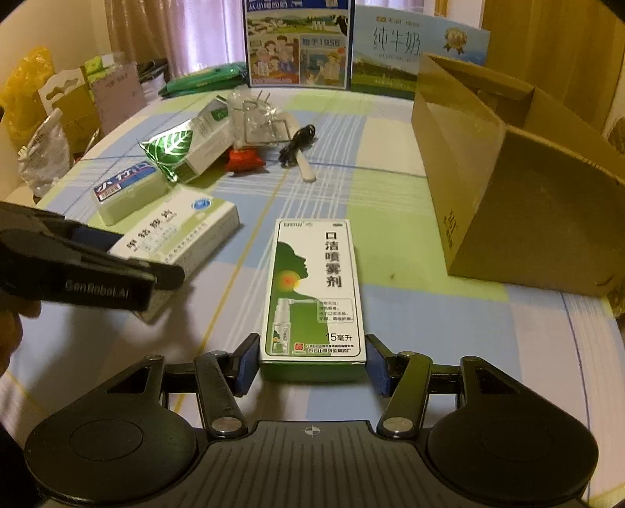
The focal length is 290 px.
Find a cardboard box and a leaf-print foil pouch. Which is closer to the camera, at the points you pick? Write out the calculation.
Cardboard box: at (313, 335), depth ≈ 13.5 cm
Leaf-print foil pouch: at (174, 147), depth ≈ 31.1 cm
Depths: 13.5 < 31.1
Answer: cardboard box
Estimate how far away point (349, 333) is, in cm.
13.5
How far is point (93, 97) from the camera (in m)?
0.762
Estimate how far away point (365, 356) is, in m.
0.127
